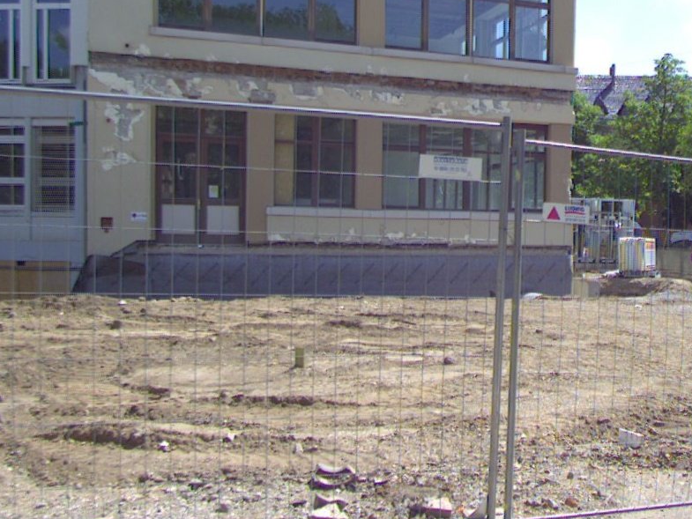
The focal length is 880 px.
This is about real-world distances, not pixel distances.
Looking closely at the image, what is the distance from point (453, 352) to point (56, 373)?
172 inches

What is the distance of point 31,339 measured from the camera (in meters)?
12.0

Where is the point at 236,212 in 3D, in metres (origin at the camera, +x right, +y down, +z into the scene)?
(-2.74, -1.16, 23.35)

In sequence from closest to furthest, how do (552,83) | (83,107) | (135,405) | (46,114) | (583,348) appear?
1. (135,405)
2. (583,348)
3. (83,107)
4. (552,83)
5. (46,114)

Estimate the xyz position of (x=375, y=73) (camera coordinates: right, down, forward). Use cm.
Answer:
(84, -485, 2382)

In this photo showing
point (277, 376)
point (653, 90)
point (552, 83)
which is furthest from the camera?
point (653, 90)

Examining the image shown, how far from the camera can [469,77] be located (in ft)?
79.8

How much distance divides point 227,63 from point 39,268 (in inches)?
394

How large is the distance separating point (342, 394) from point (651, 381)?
3.32 meters

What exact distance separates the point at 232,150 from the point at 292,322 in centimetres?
1095

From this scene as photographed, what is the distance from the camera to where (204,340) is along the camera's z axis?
1149 centimetres

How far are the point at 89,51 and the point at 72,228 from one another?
7.70 metres

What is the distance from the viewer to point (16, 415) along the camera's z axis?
7247mm

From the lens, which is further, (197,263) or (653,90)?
(653,90)

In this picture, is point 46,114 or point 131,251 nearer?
point 131,251

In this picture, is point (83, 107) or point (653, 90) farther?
point (653, 90)

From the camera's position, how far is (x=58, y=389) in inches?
331

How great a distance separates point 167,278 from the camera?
74.4 ft

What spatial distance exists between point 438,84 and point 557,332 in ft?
41.3

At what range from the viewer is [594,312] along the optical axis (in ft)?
52.6

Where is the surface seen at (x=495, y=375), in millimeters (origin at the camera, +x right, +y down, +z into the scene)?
(1543, 1157, 8874)

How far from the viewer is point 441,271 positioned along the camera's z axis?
79.8ft

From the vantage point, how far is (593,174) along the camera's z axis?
4206 centimetres
